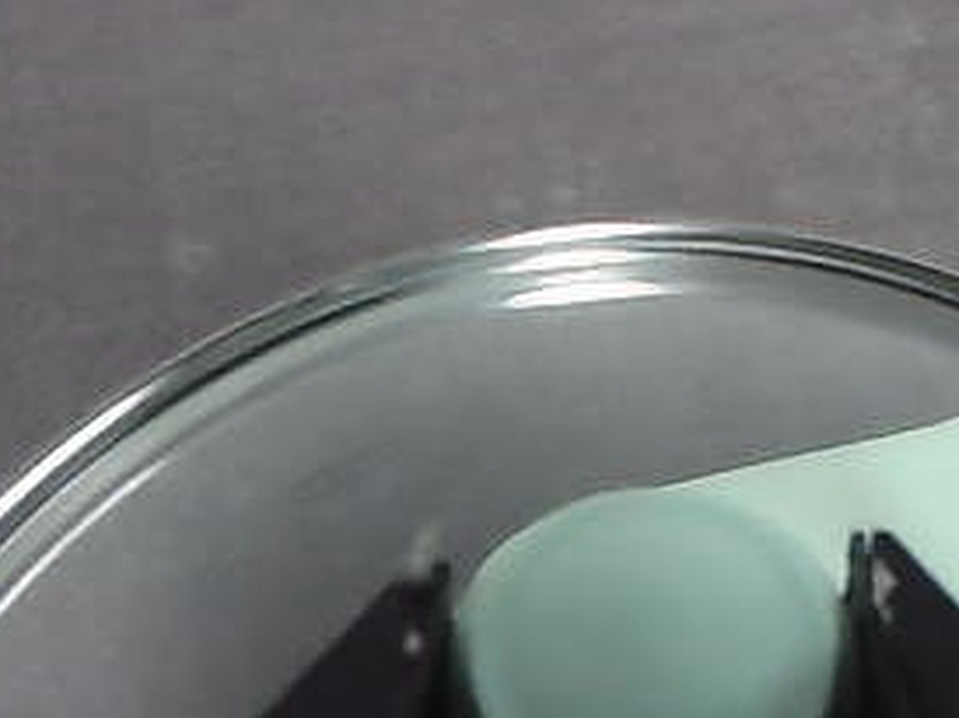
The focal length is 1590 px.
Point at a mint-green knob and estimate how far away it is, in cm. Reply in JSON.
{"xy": [652, 681], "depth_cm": 10.8}
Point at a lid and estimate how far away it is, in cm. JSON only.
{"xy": [824, 390], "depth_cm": 18.6}
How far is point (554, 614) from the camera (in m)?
0.111
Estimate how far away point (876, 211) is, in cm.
52.1
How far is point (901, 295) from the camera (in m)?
0.189
